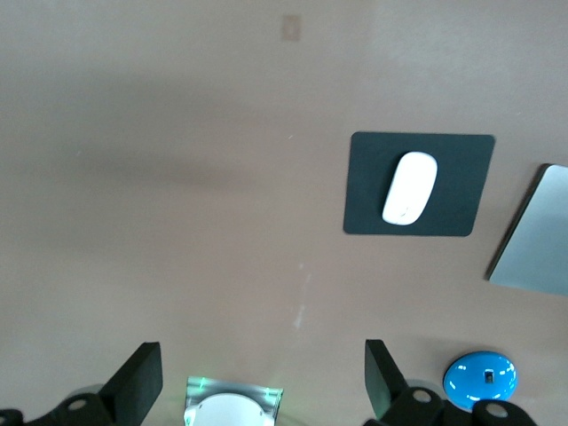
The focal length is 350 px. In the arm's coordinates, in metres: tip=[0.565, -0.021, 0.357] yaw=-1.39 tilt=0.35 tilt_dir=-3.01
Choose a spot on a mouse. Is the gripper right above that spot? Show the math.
Mouse: pixel (417, 169)
Going straight down, the gripper lands at: (282, 151)
Offset right in the image: about 0.189 m
Offset up in the image: about -0.022 m
Image right, in the arm's axes = (cos(yaw), sin(yaw)) = (cos(-1.39), sin(-1.39)) = (0.180, -0.984)
Image up, in the arm's axes = (-sin(yaw), cos(yaw)) = (0.984, 0.180)
Move = offset right * image right + offset up * image up = 0.189 * (0.180, -0.984) + (-0.022) * (0.984, 0.180) = (0.012, -0.190) m
Goal = tip + move = (0.565, -0.021) + (0.012, -0.190) = (0.577, -0.211) m
Length of the move = sqrt(0.012^2 + (-0.190)^2) = 0.190 m
Lined up (within 0.02 m)? 0.190 >= 0.02, so no
